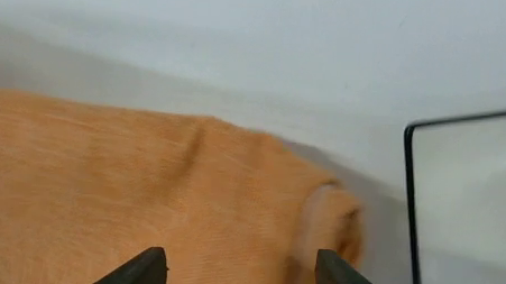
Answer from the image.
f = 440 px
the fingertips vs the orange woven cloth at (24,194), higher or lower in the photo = lower
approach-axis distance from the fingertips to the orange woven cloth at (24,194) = 11 centimeters
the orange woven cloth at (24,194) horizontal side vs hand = left
